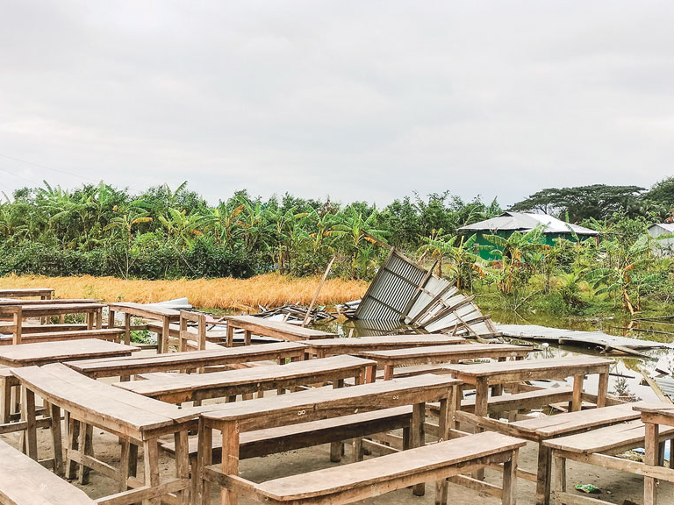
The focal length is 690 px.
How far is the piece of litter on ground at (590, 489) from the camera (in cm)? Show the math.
Edge pixels: (574, 488), (601, 489)
Real size ~ 18.2 cm
Apparent size = sqrt((601 - 574)**2 + (489 - 488)**2) = 27 px
Depth = focal length * real size / apparent size = 690 * 18.2 / 27 = 465.1 cm
